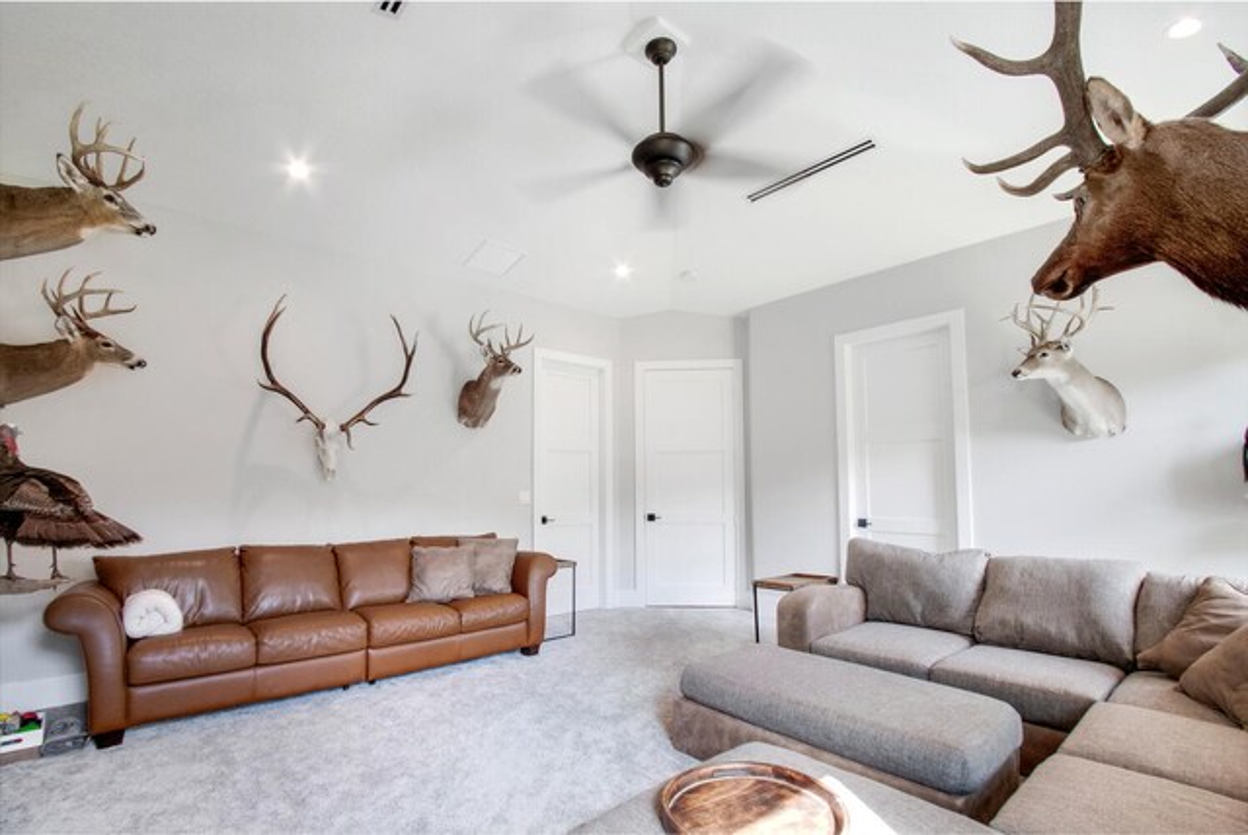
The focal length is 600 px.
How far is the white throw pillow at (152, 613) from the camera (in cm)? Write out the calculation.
Edges: (121, 614), (183, 614)
Actual size ≈ 30.3 cm
Size in the image = 183 - 121 = 62 px
Distance from the camera = focal length · actual size / size in the image = 600 · 30.3 / 62 = 293.2 cm
